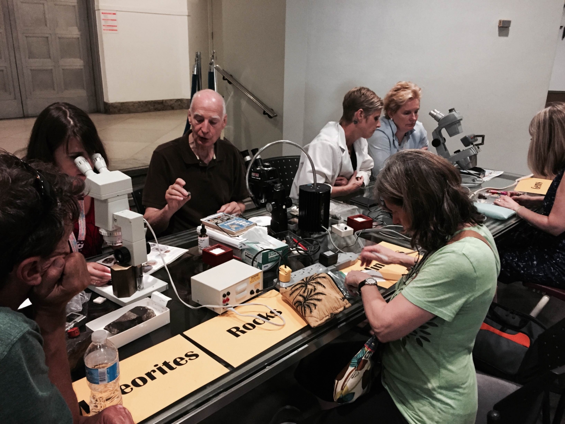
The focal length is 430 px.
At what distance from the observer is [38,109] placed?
4785mm

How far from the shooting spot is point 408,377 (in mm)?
1248

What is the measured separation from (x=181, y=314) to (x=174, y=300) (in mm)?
83

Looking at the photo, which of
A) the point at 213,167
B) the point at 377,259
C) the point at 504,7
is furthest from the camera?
the point at 504,7

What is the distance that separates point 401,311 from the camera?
3.85 ft

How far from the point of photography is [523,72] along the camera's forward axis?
4.21 metres

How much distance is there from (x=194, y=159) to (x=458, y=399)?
5.28 ft

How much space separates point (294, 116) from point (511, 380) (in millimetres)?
2853

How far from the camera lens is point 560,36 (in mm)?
5078

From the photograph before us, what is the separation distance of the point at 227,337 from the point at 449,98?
3912 millimetres

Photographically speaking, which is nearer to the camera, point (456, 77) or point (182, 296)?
point (182, 296)

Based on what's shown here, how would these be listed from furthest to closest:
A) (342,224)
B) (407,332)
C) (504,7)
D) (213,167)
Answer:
(504,7) → (213,167) → (342,224) → (407,332)

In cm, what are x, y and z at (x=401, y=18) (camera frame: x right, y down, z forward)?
(113, -183, 405)

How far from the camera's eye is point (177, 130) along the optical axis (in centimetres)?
550

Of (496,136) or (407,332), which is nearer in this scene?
(407,332)

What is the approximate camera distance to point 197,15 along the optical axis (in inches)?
191

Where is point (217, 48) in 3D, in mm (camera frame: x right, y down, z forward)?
(-693, -1751, 4590)

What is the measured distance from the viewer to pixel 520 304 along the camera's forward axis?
2.93 metres

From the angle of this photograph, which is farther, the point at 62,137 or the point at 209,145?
the point at 209,145

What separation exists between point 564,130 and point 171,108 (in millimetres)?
5035

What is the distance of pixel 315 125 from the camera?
4086mm

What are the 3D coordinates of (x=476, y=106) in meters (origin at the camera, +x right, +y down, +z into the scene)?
(1.96, -1.07, 4.33)

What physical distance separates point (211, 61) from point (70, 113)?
253cm
